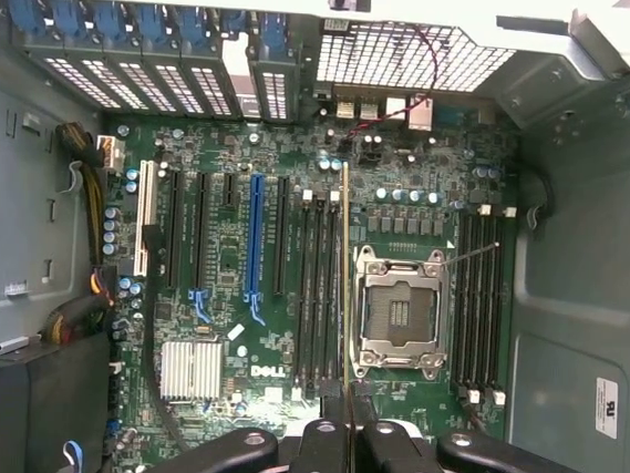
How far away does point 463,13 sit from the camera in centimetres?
19.9

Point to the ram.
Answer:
[348,289]

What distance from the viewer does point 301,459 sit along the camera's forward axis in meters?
0.09

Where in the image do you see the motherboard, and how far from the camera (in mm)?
[233, 311], 337 mm

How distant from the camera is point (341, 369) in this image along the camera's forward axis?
1.097 feet

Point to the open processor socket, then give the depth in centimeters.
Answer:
[400,311], 34.1 centimeters

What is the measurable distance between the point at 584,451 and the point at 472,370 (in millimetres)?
98

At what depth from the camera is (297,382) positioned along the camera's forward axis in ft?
1.09

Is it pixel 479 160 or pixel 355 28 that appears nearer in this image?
pixel 355 28

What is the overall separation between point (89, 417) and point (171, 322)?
84 mm

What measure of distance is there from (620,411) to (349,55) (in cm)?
25.3

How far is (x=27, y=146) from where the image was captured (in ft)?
0.82

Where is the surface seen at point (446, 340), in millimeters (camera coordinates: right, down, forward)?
(105, 83, 344)

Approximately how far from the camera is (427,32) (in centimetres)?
23.4

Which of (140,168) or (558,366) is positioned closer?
(558,366)

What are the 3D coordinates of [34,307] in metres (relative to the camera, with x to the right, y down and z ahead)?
(-0.170, 0.043, 0.262)

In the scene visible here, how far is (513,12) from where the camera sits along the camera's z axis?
0.704 feet

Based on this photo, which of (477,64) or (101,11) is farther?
(477,64)

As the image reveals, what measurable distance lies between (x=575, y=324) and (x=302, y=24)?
0.24m

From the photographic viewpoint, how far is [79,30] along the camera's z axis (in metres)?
0.22
